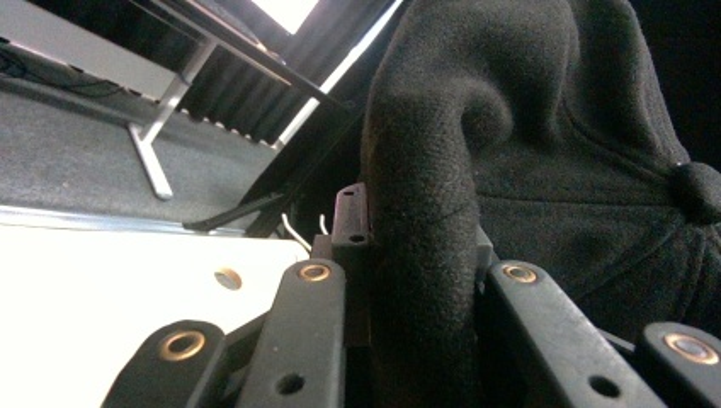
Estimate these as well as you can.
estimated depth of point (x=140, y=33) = 162cm
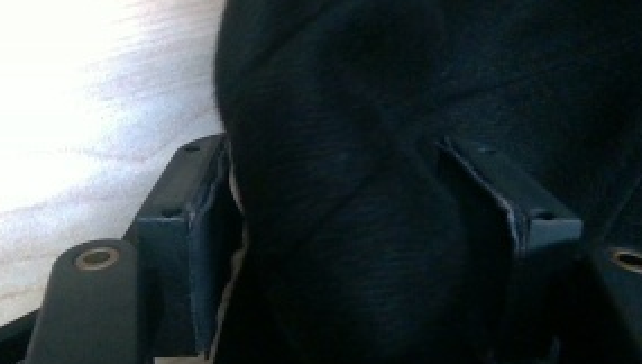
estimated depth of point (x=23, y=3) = 13cm
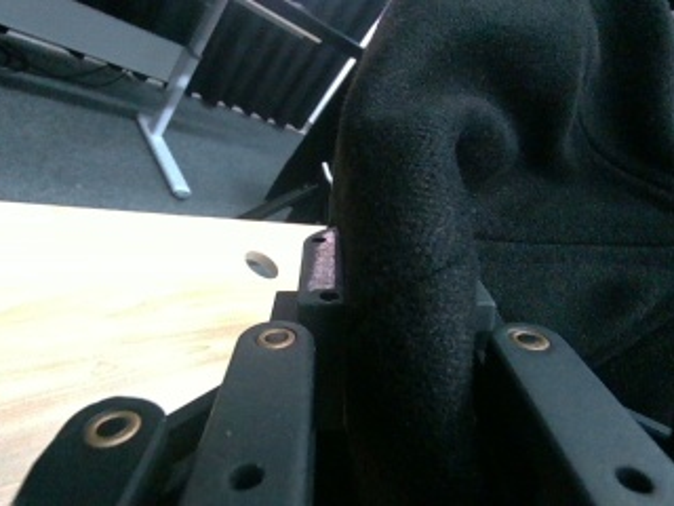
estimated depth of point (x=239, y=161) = 214cm
